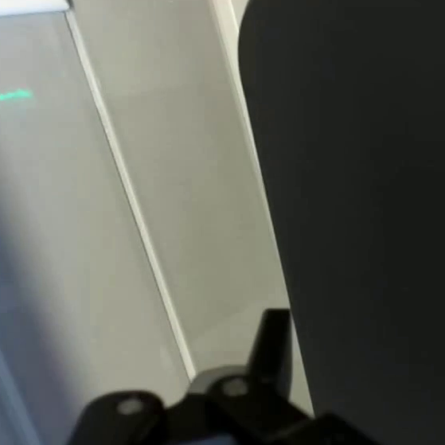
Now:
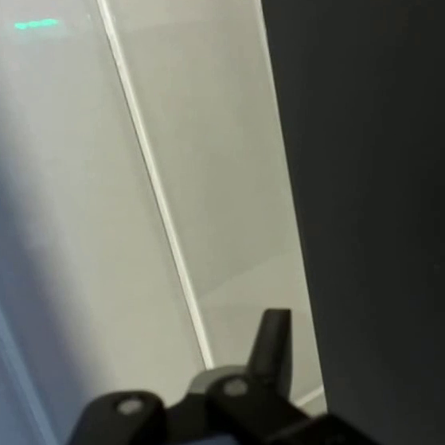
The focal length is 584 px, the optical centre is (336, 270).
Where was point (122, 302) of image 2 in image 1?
[118, 349]
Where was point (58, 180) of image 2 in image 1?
[55, 238]
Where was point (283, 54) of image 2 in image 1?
[260, 117]
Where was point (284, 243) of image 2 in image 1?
[267, 285]
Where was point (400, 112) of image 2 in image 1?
[362, 161]
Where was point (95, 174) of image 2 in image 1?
[89, 231]
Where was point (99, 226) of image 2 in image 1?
[94, 279]
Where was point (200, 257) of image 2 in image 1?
[188, 303]
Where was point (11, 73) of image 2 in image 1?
[10, 144]
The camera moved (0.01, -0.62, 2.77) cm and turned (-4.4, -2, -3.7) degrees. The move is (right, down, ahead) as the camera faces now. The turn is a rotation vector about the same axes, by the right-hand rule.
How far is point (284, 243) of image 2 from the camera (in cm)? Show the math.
In image 1: (267, 285)
Lens distortion: small
Corrected for the turn = (267, 285) rotated by (4.4, 2, 3.7) degrees = (288, 236)
Disparity in y = 236 - 243 = -7 px, too small to triangulate
Depth ≈ 41.5 cm
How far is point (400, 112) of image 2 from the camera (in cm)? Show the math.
In image 1: (362, 161)
Lens distortion: small
Corrected for the turn = (362, 161) rotated by (4.4, 2, 3.7) degrees = (392, 116)
Disparity in x = 392 - 400 = -8 px, too small to triangulate
Depth ≈ 16.6 cm
